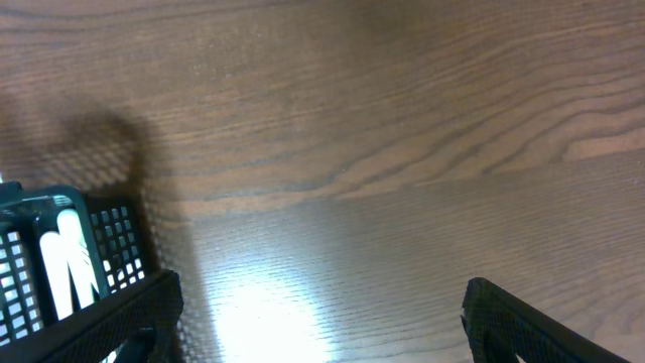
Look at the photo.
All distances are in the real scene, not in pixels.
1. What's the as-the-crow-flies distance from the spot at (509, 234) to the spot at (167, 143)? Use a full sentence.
The spot at (167, 143) lies at a distance from the spot at (509, 234) of about 34.3 centimeters.
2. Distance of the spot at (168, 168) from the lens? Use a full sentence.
Along the camera's viewing axis, the spot at (168, 168) is 31.6 centimeters out.
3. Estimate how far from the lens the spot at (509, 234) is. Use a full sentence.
The spot at (509, 234) appears at a camera distance of 31.7 centimeters.
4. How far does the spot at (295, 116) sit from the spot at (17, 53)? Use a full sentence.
The actual distance between the spot at (17, 53) and the spot at (295, 116) is close to 27.3 centimeters.
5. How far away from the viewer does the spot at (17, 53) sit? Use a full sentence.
The depth of the spot at (17, 53) is 31.1 centimeters.
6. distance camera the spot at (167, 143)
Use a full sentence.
The spot at (167, 143) is at a depth of 31.5 centimeters.
